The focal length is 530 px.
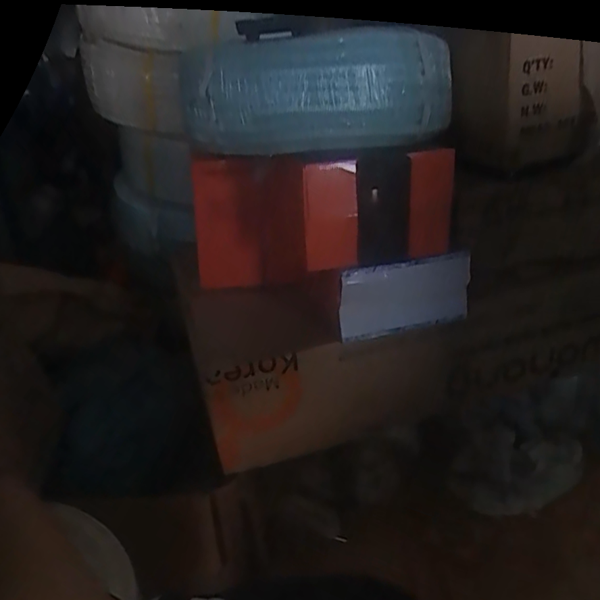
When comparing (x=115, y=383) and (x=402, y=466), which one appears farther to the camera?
(x=402, y=466)

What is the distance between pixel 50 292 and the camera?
1.227 meters

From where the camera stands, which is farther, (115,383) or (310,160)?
(115,383)

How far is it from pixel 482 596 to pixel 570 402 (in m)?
0.513

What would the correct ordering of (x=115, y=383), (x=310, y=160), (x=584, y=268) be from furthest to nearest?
1. (x=115, y=383)
2. (x=584, y=268)
3. (x=310, y=160)

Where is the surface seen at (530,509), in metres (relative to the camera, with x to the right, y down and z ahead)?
(0.521, 0.474, 1.202)

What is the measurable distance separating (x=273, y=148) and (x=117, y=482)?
0.709 meters

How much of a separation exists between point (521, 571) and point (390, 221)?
0.789m

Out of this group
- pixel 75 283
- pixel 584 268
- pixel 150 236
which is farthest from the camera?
pixel 150 236

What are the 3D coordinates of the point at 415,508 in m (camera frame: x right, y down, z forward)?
(0.281, 0.506, 1.292)

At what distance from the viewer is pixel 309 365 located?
923 millimetres

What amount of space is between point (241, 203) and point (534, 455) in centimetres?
84.0

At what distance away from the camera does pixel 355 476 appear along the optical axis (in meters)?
1.331

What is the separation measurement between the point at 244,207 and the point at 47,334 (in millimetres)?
537

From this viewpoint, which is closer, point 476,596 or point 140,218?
point 476,596

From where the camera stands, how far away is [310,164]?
822mm

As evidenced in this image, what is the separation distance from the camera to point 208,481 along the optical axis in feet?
3.462

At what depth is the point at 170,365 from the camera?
114.2 centimetres

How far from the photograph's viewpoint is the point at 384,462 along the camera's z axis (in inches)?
52.95

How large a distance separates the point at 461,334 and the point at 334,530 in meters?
0.547

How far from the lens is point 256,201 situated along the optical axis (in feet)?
3.223

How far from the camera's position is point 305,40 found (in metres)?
0.865

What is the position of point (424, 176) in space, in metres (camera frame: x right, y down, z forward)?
(0.191, -0.189, 0.816)
